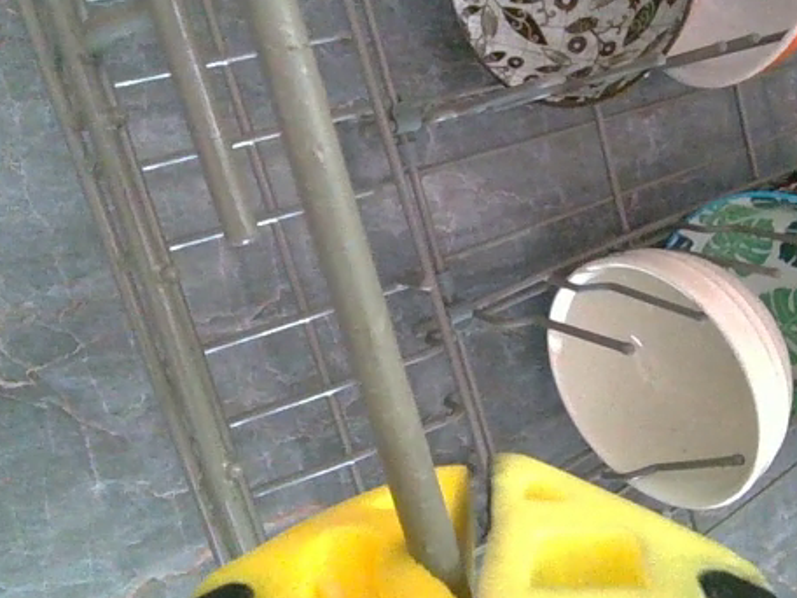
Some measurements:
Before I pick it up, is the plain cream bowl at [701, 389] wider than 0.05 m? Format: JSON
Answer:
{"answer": true}
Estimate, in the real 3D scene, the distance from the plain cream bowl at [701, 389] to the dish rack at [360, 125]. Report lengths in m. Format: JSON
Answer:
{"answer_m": 0.192}
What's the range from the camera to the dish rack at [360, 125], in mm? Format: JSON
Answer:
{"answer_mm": 317}
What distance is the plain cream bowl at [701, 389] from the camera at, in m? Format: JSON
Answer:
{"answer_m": 0.296}
